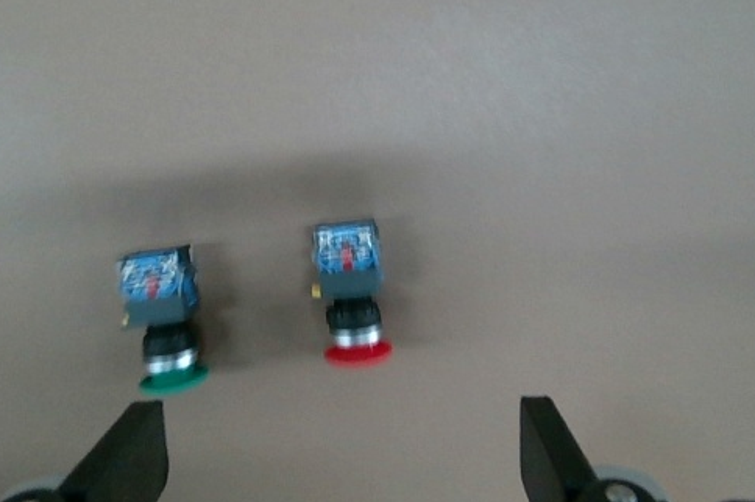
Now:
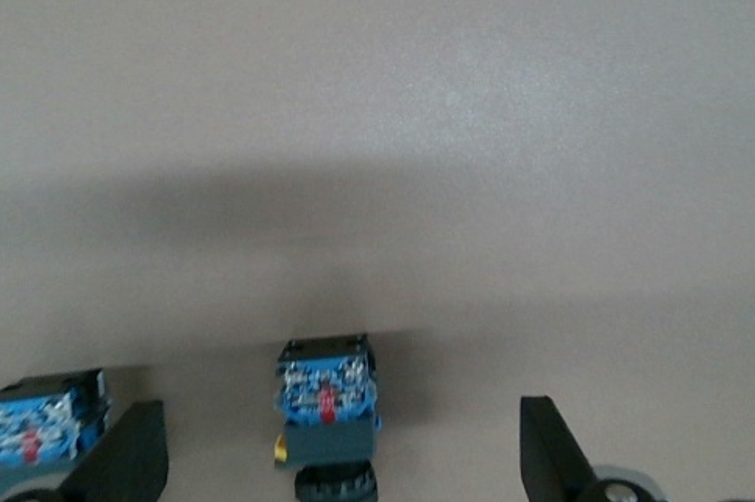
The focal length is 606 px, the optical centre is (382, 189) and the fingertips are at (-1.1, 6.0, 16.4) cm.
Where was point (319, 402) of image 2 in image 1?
[342, 257]
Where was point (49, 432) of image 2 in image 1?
[163, 279]
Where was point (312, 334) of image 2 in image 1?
[337, 219]
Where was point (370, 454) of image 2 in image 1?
[376, 292]
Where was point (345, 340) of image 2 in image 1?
[359, 221]
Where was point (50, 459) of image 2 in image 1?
[165, 296]
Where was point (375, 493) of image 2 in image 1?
[379, 321]
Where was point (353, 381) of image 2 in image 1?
[364, 243]
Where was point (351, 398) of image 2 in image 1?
[363, 254]
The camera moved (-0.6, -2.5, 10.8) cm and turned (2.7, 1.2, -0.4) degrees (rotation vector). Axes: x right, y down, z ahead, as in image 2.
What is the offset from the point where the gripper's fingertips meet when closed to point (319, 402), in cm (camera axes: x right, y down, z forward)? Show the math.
Match in image 1: (342, 257)
Lens distortion: small
With the camera's turn undone = (342, 257) rotated by (-2.7, -1.2, 0.4) degrees = (328, 286)
Shift in y = 286 − 402 = -116 px
Pixels from centre = 286 − 189 = 97 px
Depth = (focal length × move down − pixels from centre × move ahead) / shift = (606 × (-2.5) − 97 × 10.8) / (-116) = (-1515 − 1047.6) / (-116) = -2562.6 / (-116) = 22.1 cm
Right of the camera = (x − centre x) × depth / focal length = (319 − 382) × 22.1 / 606 = -2.3 cm
Down from the camera = (y − centre y) × depth / focal length = (402 − 189) × 22.1 / 606 = 7.8 cm
Offset = (right, down, depth) − fingertips = (-2.3, 7.8, 22.1) − (-1.1, 6.0, 16.4) = (-1.2, 1.8, 5.7) cm
If I closed now, would that point be between the fingertips? no
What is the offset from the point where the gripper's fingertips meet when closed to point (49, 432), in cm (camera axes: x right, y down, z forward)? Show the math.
Match in image 1: (163, 279)
Lens distortion: small
With the camera's turn undone = (163, 279) rotated by (-2.7, -1.2, 0.4) degrees = (146, 308)
Shift in y = 308 − 432 = -124 px
Pixels from centre = 308 − 189 = 119 px
Depth = (focal length × move down − pixels from centre × move ahead) / shift = (606 × (-2.5) − 119 × 10.8) / (-124) = (-1515 − 1285.2) / (-124) = -2800.2 / (-124) = 22.6 cm
Right of the camera ≈ -12.6 cm
Down from the camera ≈ 9.2 cm
Offset = (right, down, depth) − fingertips = (-12.6, 9.2, 22.6) − (-1.1, 6.0, 16.4) = (-11.5, 3.2, 6.2) cm
If I closed now, would that point be between the fingertips? no
